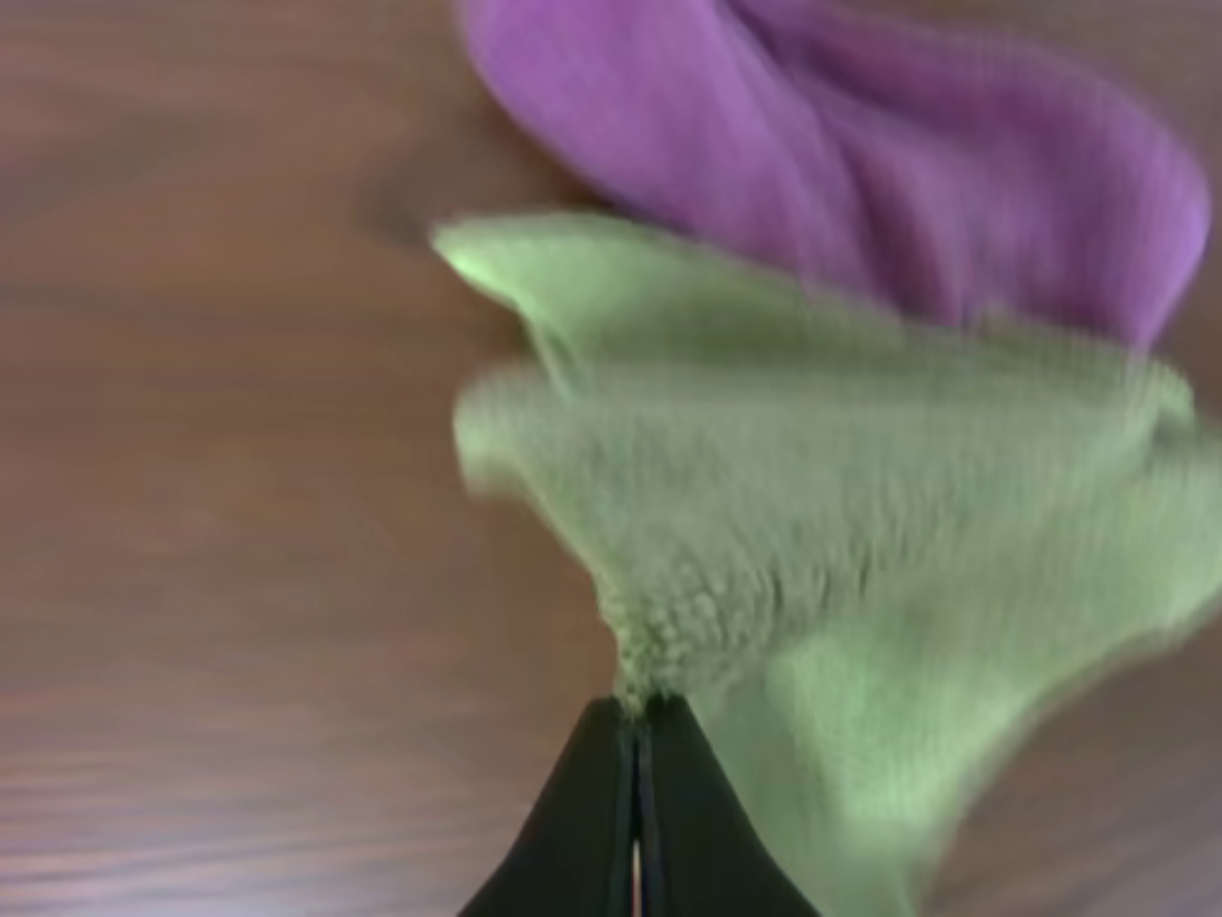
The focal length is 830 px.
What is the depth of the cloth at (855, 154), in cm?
22.1
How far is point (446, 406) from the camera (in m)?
0.231
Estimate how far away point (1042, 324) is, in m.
0.225
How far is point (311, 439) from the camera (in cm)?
22.4
